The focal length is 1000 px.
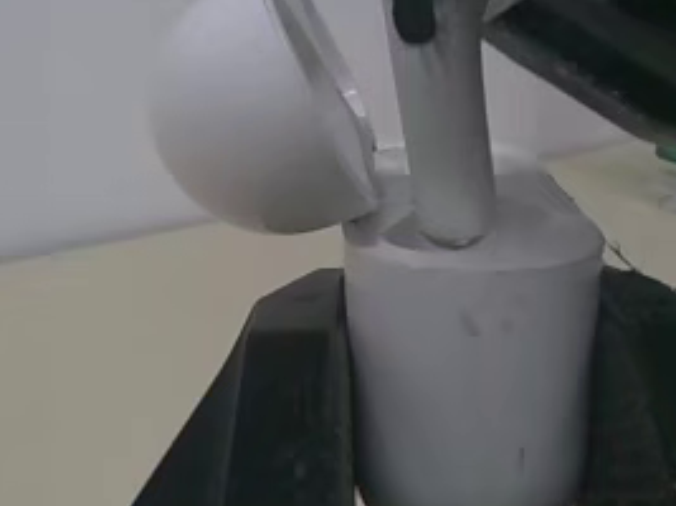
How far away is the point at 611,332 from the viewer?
0.078 m

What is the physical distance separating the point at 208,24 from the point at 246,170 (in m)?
0.011

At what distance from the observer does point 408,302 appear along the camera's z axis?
7.6cm

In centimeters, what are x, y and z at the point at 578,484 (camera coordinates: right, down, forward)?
(2.0, 1.9, 8.4)

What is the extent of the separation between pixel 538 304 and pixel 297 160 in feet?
0.069

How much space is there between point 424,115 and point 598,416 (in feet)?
0.094

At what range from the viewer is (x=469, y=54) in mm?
70

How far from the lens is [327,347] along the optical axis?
0.079 meters

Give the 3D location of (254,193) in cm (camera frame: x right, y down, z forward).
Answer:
(-0.6, -0.5, 7.6)

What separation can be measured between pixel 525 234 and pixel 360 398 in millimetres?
19

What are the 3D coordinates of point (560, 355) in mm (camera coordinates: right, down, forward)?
(17, 8, 77)

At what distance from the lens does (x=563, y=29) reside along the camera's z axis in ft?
0.218

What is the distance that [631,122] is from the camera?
7.2 centimetres

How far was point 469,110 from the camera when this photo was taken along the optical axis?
7.3 cm

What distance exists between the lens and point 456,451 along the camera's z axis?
0.256 feet

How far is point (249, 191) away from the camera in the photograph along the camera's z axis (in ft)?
0.249
